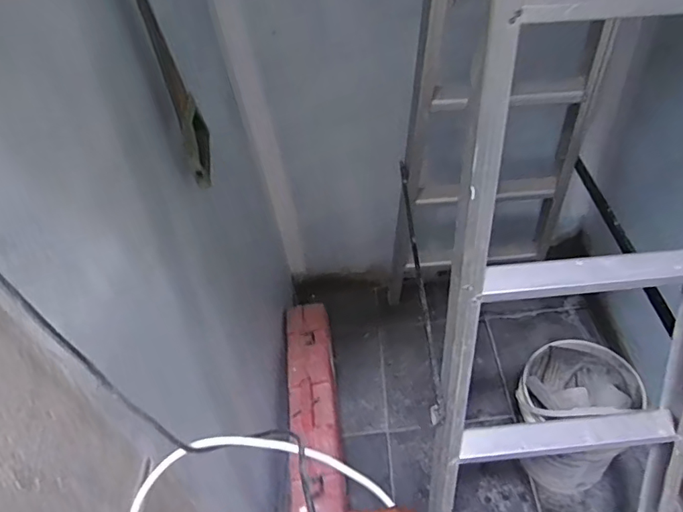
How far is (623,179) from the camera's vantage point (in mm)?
1379

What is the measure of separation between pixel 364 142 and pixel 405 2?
0.426 meters

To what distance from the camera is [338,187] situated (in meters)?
1.623

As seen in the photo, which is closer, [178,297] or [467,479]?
[178,297]

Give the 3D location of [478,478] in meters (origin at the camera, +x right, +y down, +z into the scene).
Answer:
(0.378, 0.610, 1.360)

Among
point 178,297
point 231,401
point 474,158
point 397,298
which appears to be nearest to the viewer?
point 474,158

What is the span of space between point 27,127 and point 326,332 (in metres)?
1.147

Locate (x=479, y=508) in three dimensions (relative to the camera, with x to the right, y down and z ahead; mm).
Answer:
(374, 681, 1333)

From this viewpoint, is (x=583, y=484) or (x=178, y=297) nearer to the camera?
(x=178, y=297)

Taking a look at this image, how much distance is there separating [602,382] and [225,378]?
2.888 ft

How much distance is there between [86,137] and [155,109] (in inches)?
8.23

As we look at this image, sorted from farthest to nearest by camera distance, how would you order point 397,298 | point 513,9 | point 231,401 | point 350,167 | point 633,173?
1. point 397,298
2. point 350,167
3. point 633,173
4. point 231,401
5. point 513,9

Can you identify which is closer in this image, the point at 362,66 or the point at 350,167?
the point at 362,66

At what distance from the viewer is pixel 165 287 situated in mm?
816

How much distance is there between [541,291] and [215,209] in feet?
2.239

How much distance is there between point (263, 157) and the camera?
5.133 feet

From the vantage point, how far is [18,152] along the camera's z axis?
519mm

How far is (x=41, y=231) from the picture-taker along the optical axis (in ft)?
1.784

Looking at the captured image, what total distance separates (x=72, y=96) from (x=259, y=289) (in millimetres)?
835

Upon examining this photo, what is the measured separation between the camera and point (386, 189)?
1.581m

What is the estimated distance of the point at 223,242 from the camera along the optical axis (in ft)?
3.713

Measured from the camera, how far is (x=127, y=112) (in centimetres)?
75.0

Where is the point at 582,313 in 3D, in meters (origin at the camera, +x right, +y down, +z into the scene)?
(0.848, 0.203, 1.695)
